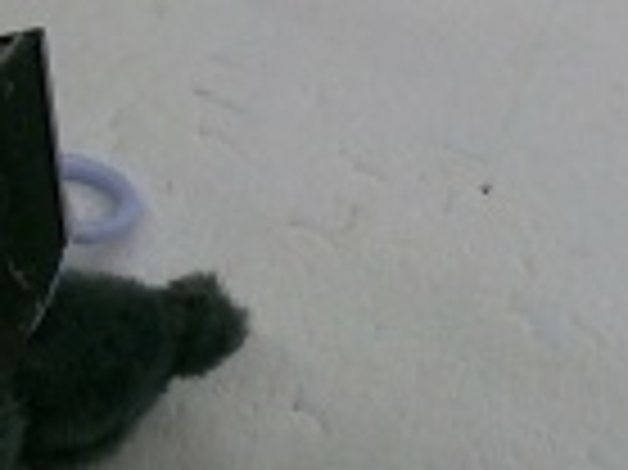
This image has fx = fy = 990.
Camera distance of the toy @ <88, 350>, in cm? 14.3
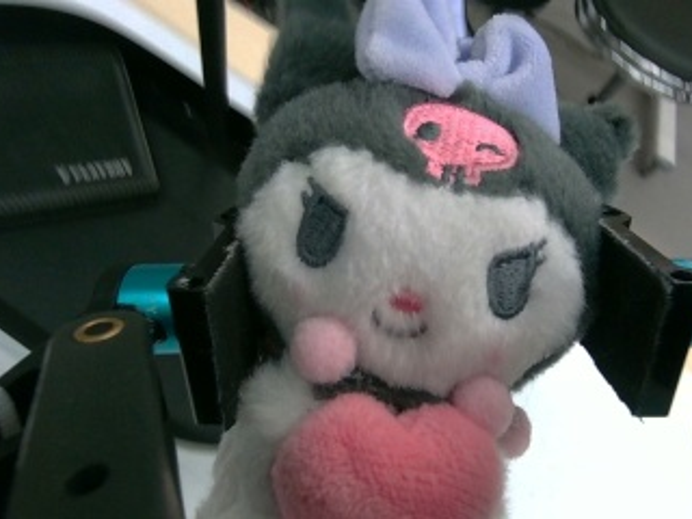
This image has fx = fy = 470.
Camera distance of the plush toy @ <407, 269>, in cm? 7.4
